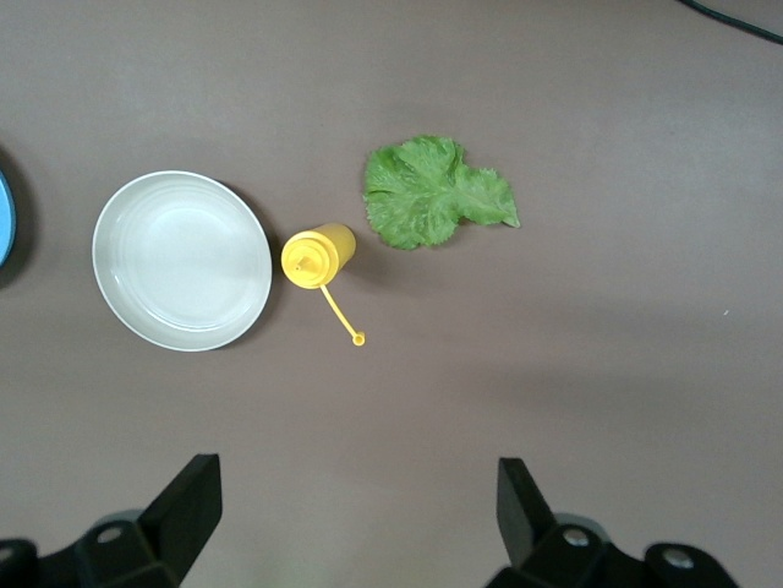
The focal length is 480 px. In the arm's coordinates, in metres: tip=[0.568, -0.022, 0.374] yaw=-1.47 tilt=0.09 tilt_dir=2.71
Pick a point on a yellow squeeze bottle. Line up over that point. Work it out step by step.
Yellow squeeze bottle: pixel (316, 254)
Spot straight below the gripper: (396, 284)
Error right in the image ~ -0.058 m
Error up in the image ~ 0.051 m
Image right, in the arm's axes = (cos(yaw), sin(yaw)) = (cos(-1.47), sin(-1.47)) = (0.101, -0.995)
Image up, in the arm's axes = (-sin(yaw), cos(yaw)) = (0.995, 0.101)
Move = error right * image right + error up * image up = -0.058 * (0.101, -0.995) + 0.051 * (0.995, 0.101) = (0.045, 0.063) m
Target = tip + move = (0.568, -0.022) + (0.045, 0.063) = (0.613, 0.041) m
Length of the move = sqrt(0.045**2 + 0.063**2) = 0.077 m
Lined up to begin with (within 0.02 m)? 0.077 >= 0.02, so no
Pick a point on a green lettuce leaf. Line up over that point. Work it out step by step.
Green lettuce leaf: pixel (422, 189)
Spot straight below the gripper: (396, 284)
Error right in the image ~ 0.030 m
Error up in the image ~ 0.104 m
Image right, in the arm's axes = (cos(yaw), sin(yaw)) = (cos(-1.47), sin(-1.47)) = (0.101, -0.995)
Image up, in the arm's axes = (-sin(yaw), cos(yaw)) = (0.995, 0.101)
Move = error right * image right + error up * image up = 0.030 * (0.101, -0.995) + 0.104 * (0.995, 0.101) = (0.107, -0.019) m
Target = tip + move = (0.568, -0.022) + (0.107, -0.019) = (0.675, -0.041) m
Length of the move = sqrt(0.107**2 + (-0.019)**2) = 0.109 m
Lined up to begin with (within 0.02 m)? 0.109 >= 0.02, so no
